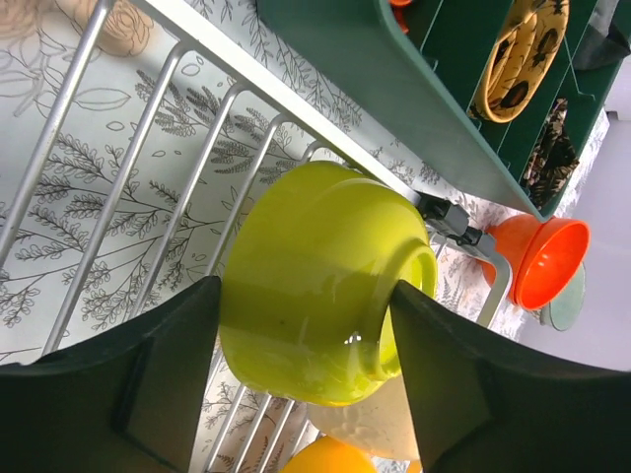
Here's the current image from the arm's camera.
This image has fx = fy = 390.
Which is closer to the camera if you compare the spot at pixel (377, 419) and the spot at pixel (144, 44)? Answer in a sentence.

Depth-wise, of the spot at pixel (377, 419) and the spot at pixel (144, 44), the nearer is the spot at pixel (144, 44).

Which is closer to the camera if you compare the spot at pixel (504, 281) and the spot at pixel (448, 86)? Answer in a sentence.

Depth-wise, of the spot at pixel (504, 281) and the spot at pixel (448, 86), the nearer is the spot at pixel (448, 86).

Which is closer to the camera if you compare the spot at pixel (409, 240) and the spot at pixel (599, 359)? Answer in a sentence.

Depth-wise, of the spot at pixel (409, 240) and the spot at pixel (599, 359), the nearer is the spot at pixel (409, 240).

